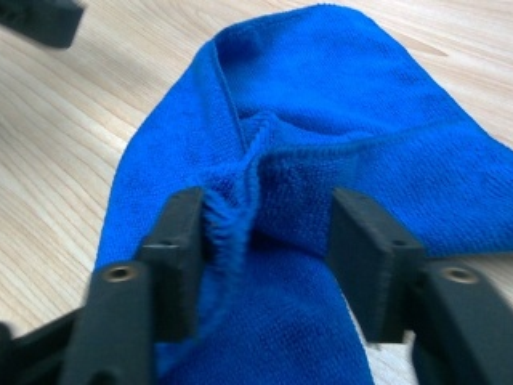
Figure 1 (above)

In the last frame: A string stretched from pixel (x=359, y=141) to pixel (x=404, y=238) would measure four inches.
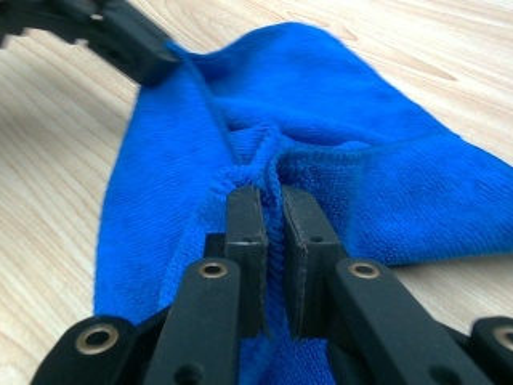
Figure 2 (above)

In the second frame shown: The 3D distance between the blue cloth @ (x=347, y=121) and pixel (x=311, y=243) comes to five inches.
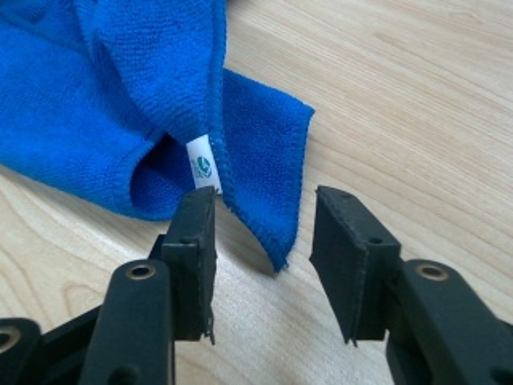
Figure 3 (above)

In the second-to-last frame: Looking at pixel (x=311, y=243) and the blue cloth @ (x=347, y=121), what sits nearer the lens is pixel (x=311, y=243).
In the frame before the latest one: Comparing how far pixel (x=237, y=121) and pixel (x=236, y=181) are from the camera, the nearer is pixel (x=236, y=181).
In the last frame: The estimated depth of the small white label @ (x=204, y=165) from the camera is five inches.
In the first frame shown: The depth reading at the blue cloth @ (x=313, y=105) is eight inches.
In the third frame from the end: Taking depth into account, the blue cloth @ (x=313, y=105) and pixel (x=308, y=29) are three inches apart.
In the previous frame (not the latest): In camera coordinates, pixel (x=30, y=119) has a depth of eight inches.
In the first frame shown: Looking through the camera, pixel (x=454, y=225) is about five inches away.
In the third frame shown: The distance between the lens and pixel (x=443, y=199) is six inches.
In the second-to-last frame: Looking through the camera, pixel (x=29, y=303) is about six inches away.
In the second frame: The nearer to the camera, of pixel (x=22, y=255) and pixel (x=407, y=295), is pixel (x=407, y=295).
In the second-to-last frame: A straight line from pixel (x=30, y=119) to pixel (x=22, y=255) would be four inches long.
